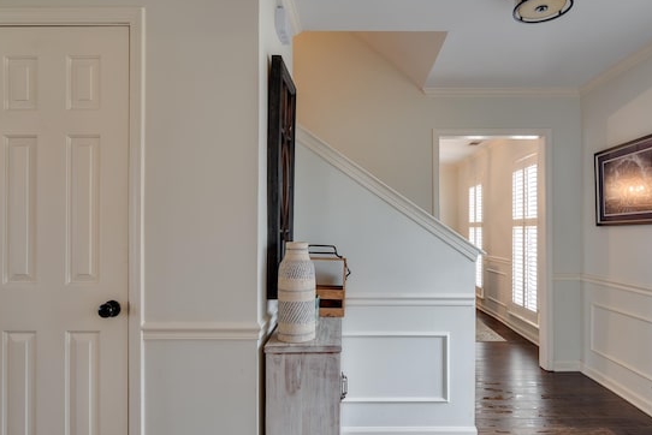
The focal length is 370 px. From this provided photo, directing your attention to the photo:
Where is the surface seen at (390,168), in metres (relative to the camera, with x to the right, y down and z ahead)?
(0.58, -0.43, 3.27)

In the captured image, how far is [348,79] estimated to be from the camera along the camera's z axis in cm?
332

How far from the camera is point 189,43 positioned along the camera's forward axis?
1.59 meters

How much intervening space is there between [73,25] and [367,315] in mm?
1957

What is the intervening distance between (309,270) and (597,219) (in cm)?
275

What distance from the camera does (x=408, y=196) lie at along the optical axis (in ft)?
10.6

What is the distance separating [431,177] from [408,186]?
22 cm

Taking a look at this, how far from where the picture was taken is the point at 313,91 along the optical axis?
334 centimetres

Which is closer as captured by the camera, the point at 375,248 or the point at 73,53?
the point at 73,53

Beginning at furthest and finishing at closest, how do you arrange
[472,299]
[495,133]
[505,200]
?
[505,200] → [495,133] → [472,299]

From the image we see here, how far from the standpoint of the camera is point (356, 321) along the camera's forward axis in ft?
7.16

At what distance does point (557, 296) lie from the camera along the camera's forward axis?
316 cm

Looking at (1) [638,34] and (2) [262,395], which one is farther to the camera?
(1) [638,34]

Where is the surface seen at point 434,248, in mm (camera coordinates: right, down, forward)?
(647, 183, 2137)

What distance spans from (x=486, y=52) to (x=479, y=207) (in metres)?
3.79

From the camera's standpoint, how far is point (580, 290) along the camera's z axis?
3151mm

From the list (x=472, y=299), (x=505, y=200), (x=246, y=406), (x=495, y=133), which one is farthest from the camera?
(x=505, y=200)

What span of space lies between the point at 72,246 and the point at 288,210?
0.94 meters

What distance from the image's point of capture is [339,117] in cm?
330

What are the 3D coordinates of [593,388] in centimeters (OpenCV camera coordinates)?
(215, 137, 278)

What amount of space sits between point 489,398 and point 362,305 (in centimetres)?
140

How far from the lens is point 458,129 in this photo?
3246 millimetres

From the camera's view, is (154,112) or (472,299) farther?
(472,299)
